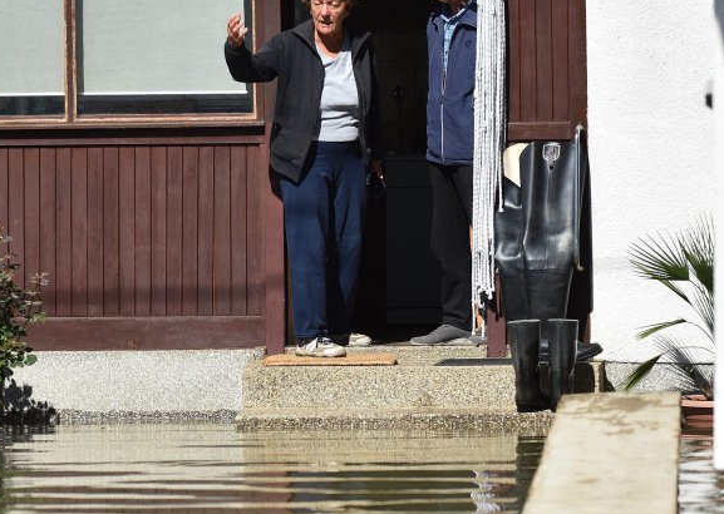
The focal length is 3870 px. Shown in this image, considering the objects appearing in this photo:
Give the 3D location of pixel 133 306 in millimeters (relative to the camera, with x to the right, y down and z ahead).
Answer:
(-1156, 251, 19594)

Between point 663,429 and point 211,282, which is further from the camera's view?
point 211,282

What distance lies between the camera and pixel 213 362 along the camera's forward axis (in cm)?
1898

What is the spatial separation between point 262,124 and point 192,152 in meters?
0.41

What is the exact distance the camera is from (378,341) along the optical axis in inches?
810

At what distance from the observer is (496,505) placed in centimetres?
1166

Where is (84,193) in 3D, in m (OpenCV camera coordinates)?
(-1.40, -0.32, 19.56)

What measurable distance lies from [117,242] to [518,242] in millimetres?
2517

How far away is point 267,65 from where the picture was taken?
18.3 m

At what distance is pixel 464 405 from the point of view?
689 inches

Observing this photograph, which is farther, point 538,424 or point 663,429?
point 538,424

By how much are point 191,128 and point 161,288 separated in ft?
2.76

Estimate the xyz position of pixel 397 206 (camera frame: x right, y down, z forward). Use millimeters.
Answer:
(230, -332, 25327)

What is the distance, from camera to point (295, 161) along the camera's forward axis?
18.4 meters

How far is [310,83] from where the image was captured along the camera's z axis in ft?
60.3

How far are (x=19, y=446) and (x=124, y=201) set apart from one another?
3338 millimetres

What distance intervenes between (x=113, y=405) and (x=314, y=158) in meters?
1.57

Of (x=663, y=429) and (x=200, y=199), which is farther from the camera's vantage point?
(x=200, y=199)

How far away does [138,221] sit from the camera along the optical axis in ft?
64.2

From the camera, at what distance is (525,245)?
17922mm

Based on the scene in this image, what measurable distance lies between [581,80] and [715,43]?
8.73 m
